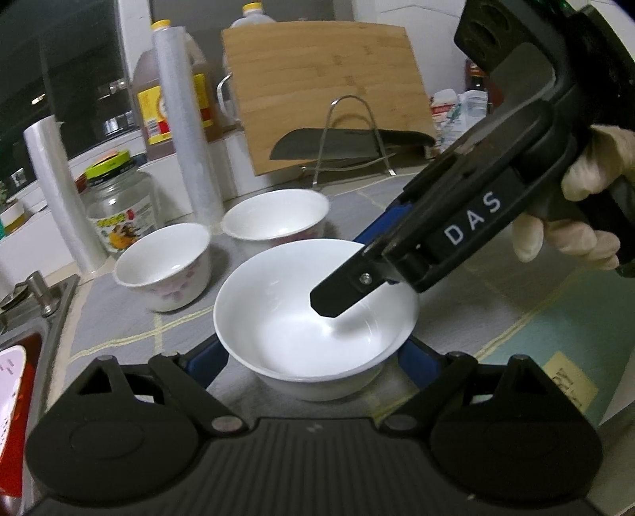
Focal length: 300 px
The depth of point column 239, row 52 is 35.0 centimetres.
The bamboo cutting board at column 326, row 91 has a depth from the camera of 41.0 centimetres.
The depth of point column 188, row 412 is 6.3 centimetres.
